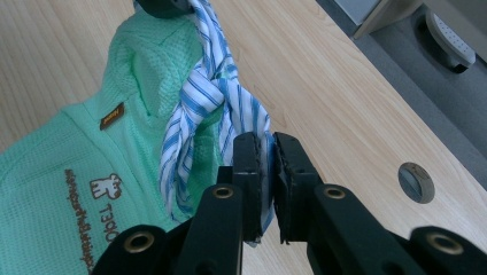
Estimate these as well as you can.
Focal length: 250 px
<question>How wide is the round grommet where the fingers would close on it?</question>
<answer>4.9 centimetres</answer>
<question>How far does the camera sit from the green bag?</question>
<answer>19.9 centimetres</answer>
<question>What's the straight distance from the round grommet near (417, 182) over to the green bag near (62, 166)?</question>
<answer>35.7 centimetres</answer>
